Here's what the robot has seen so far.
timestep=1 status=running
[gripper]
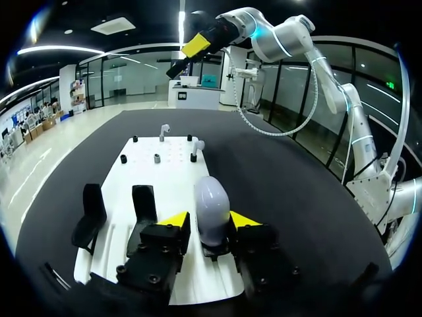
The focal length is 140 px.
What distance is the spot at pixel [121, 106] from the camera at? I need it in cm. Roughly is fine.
About 354 cm.
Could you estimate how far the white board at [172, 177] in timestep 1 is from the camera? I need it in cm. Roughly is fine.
About 19 cm.
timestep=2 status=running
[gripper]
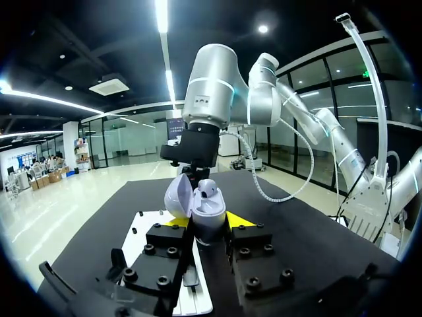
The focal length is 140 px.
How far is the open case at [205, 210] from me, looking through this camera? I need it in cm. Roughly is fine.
About 10 cm.
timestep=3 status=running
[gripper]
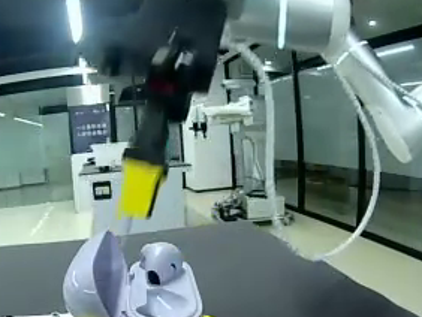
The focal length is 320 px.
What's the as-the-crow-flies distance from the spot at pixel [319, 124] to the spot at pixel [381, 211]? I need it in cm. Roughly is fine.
About 118 cm.
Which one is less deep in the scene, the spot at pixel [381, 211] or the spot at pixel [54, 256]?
The spot at pixel [54, 256].
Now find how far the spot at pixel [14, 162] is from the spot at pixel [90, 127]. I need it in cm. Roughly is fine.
About 156 cm.
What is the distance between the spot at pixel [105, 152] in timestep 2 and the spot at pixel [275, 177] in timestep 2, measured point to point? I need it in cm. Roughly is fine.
About 575 cm.
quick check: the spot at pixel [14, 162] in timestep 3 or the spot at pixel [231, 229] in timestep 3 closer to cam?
The spot at pixel [231, 229] in timestep 3.
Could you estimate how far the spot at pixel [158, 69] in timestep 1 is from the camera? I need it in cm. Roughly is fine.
About 368 cm.
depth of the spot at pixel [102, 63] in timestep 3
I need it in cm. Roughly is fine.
About 23 cm.
